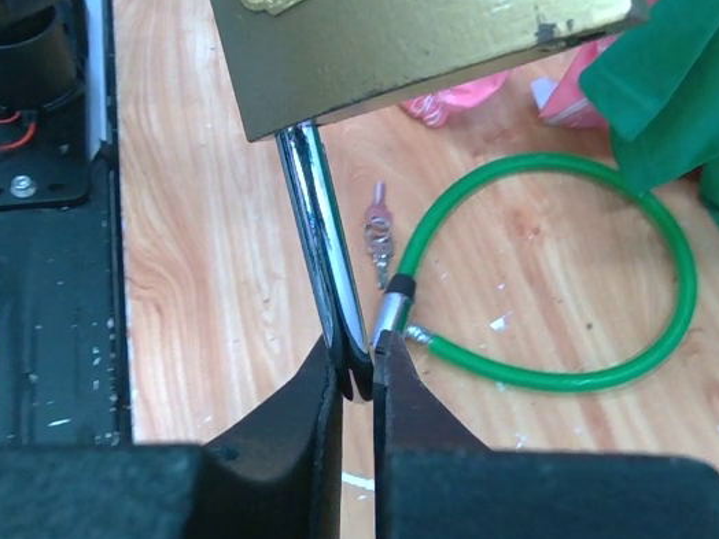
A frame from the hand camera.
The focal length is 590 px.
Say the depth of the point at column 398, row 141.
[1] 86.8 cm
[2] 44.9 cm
2

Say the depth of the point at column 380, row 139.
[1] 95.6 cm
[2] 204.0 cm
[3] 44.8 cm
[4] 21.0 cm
3

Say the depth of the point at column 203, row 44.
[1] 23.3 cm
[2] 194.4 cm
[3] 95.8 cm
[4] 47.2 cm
4

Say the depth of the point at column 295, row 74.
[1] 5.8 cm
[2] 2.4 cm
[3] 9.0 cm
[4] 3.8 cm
3

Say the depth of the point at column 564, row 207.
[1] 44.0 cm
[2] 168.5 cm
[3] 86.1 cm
1

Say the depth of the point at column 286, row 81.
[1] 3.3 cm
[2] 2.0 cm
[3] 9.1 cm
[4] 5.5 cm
3

